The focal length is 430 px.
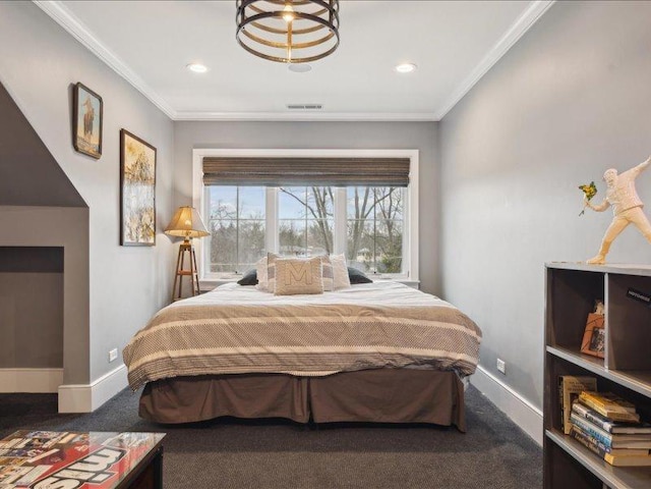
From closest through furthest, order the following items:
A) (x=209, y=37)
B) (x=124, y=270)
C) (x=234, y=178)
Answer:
(x=209, y=37) → (x=124, y=270) → (x=234, y=178)

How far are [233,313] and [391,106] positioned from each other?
281cm

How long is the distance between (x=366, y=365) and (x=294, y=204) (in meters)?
2.64

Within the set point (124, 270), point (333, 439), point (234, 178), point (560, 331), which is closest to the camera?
point (560, 331)

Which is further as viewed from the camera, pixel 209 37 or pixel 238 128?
pixel 238 128

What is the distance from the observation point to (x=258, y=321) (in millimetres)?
2541

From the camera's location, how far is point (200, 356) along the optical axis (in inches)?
98.4

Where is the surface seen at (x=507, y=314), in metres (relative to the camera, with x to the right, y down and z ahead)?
(1.25, 0.48, 2.99)

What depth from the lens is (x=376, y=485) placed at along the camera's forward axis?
2033 mm

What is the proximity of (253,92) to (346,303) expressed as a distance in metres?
2.31

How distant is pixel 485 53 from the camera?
10.4ft

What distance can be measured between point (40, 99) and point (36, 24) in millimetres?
413

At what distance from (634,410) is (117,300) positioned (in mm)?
3301

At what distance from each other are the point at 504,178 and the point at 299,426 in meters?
2.14

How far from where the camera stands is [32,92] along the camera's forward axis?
2432 mm

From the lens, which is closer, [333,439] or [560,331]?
[560,331]

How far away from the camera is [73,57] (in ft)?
9.32

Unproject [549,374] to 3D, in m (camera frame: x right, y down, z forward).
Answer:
(0.90, 0.52, 1.74)

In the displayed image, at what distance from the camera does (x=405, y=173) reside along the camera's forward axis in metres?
4.69

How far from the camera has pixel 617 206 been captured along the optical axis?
5.05ft

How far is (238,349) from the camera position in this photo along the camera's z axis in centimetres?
251

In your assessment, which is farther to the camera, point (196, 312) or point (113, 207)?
point (113, 207)

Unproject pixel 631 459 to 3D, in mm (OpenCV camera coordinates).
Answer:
(1008, 709, 1430)
